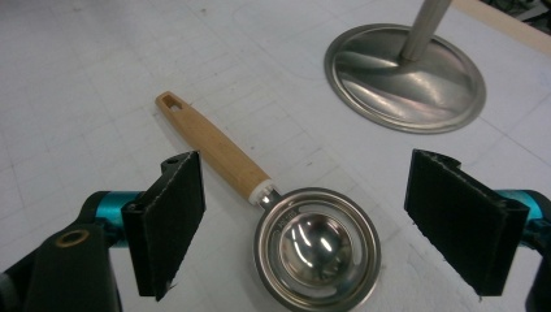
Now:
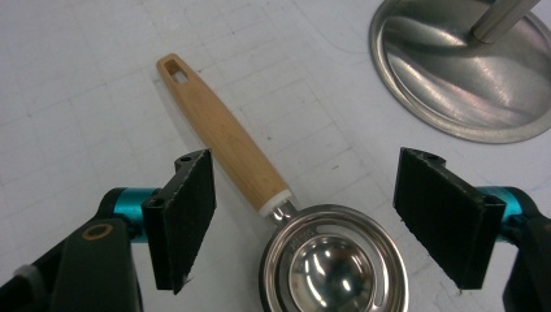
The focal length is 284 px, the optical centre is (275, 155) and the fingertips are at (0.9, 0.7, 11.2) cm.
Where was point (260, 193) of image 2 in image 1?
[248, 183]
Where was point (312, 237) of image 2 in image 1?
[296, 216]
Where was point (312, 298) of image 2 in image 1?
[300, 261]
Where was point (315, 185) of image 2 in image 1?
[294, 179]
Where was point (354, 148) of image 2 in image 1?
[323, 148]
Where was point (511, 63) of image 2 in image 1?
[434, 72]
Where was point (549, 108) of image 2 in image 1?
[469, 104]
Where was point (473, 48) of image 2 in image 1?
[404, 66]
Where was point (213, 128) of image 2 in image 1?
[205, 139]
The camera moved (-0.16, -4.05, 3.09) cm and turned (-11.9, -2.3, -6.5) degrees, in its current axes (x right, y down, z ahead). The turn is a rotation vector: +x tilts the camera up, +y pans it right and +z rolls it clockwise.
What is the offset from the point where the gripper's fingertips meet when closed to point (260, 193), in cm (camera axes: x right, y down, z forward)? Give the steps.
Same point in image 1: (248, 183)
Lens distortion: small
Without the rotation = (248, 183) rotated by (11.9, 2.3, 6.5) degrees = (260, 121)
Shift in y = 121 − 193 = -72 px
Pixels from centre = 121 − 155 = -34 px
Depth = (focal length × move down − pixels from centre × move ahead) ÷ shift = (284 × (-4.05) − (-34) × 3.09) ÷ (-72) = (-1150.2 − (-105.06)) ÷ (-72) = -1045.14 ÷ (-72) = 14.5 cm
Right of the camera = (x − centre x) × depth ÷ focal length = (260 − 275) × 14.5 ÷ 284 = -0.8 cm
Down from the camera = (y − centre y) × depth ÷ focal length = (193 − 155) × 14.5 ÷ 284 = 1.9 cm
From the fingertips = (right, down, depth) − fingertips = (-0.8, 1.9, 14.5) − (0.9, 0.7, 11.2) = (-1.7, 1.2, 3.3) cm
If I closed now, would that point be between the fingertips? no
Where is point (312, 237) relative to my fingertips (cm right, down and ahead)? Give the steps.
Same point in image 1: (296, 216)
Lens distortion: small
Without the rotation = (296, 216) rotated by (11.9, 2.3, 6.5) degrees = (303, 159)
Shift in y = 159 − 237 = -78 px
Pixels from centre = 159 − 155 = 4 px
Depth = (focal length × move down − pixels from centre × move ahead) ÷ shift = (284 × (-4.05) − 4 × 3.09) ÷ (-78) = (-1150.2 − 12.36) ÷ (-78) = -1162.56 ÷ (-78) = 14.9 cm
Right of the camera = (x − centre x) × depth ÷ focal length = (312 − 275) × 14.9 ÷ 284 = 1.9 cm
Down from the camera = (y − centre y) × depth ÷ focal length = (237 − 155) × 14.9 ÷ 284 = 4.3 cm
From the fingertips = (right, down, depth) − fingertips = (1.9, 4.3, 14.9) − (0.9, 0.7, 11.2) = (1.0, 3.6, 3.7) cm
If I closed now, would that point be between the fingertips? no
